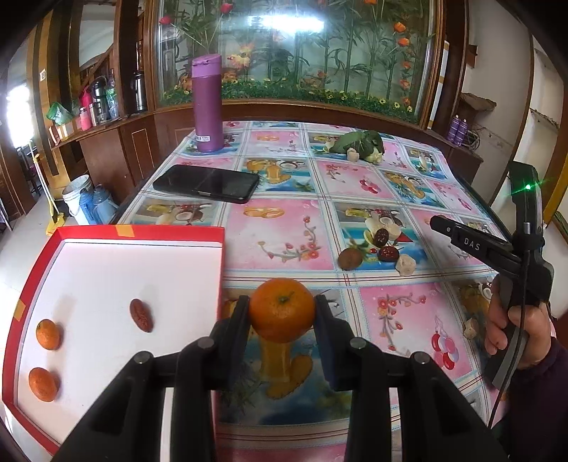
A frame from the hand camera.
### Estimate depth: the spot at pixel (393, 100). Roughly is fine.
107cm.

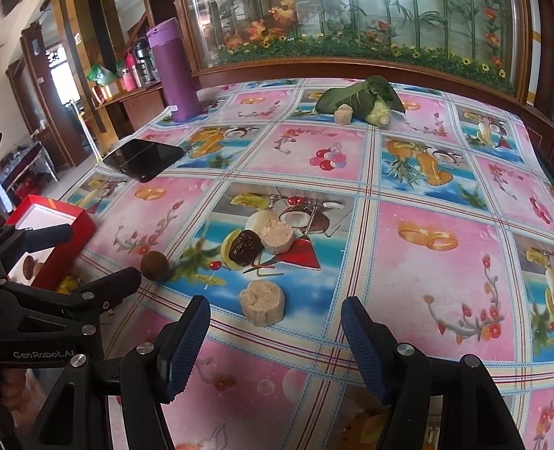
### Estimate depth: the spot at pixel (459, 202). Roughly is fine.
19cm.

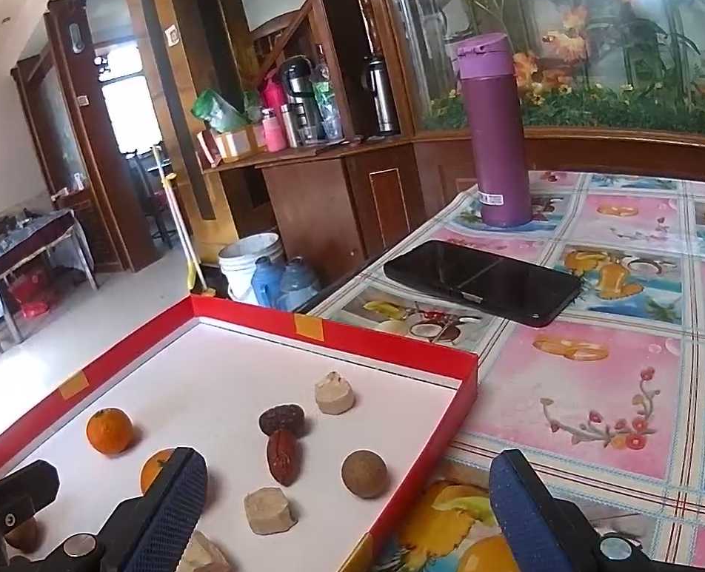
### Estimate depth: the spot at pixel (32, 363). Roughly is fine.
235cm.

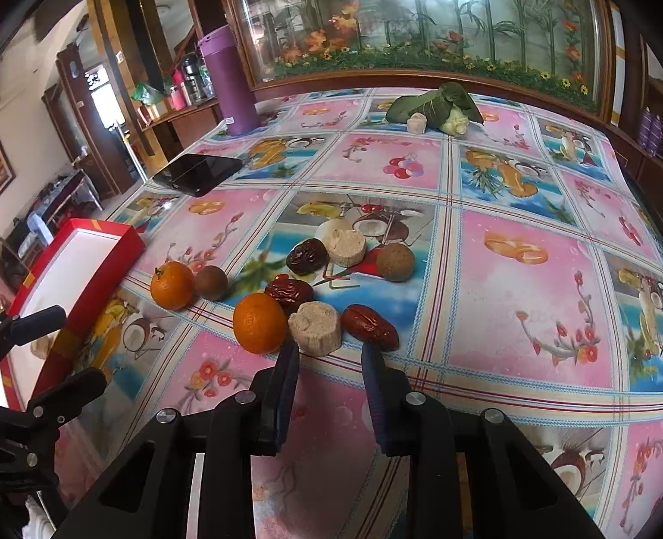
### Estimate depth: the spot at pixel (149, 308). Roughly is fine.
18cm.

